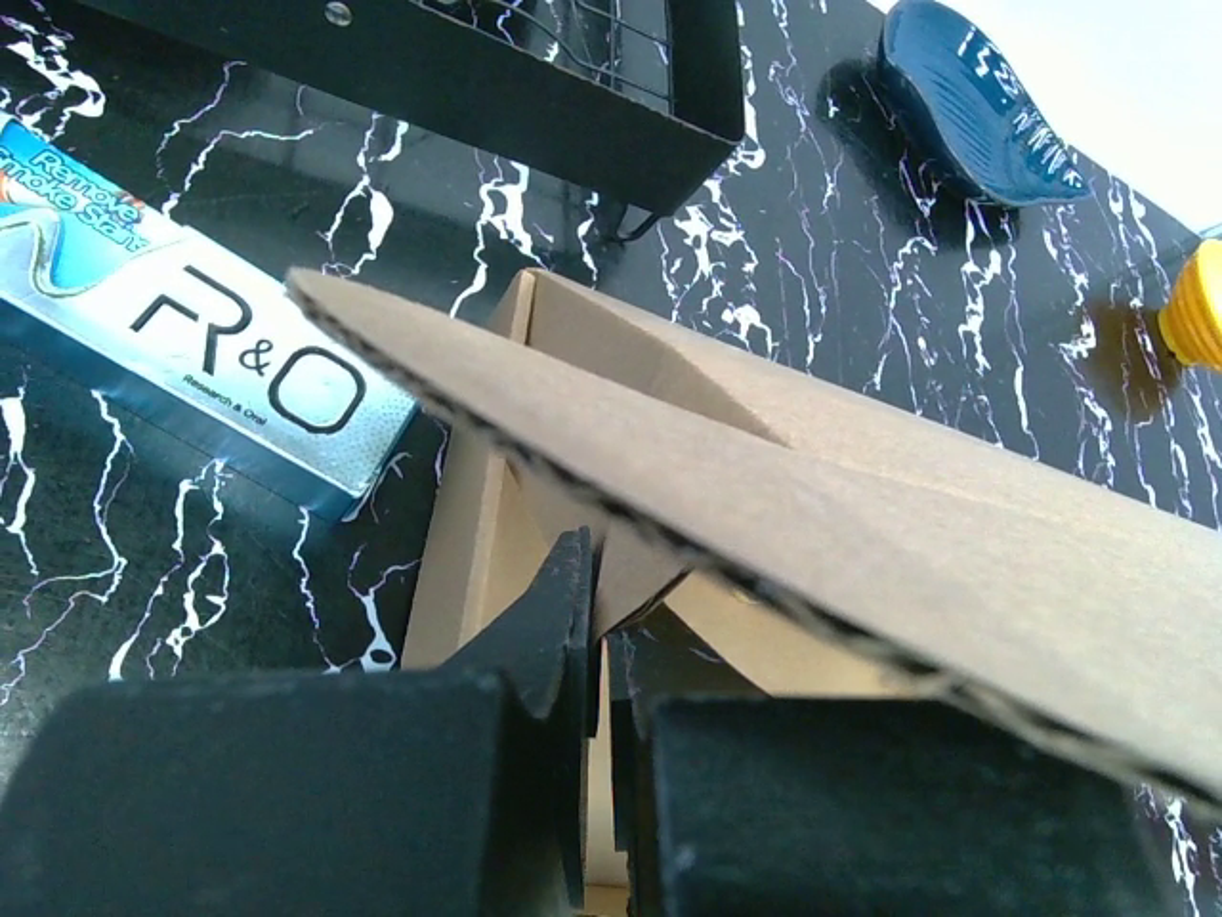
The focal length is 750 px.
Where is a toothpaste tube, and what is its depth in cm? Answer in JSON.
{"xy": [121, 297], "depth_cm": 20.0}
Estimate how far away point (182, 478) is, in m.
0.228
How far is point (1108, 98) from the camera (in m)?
0.632
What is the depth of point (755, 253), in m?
0.392
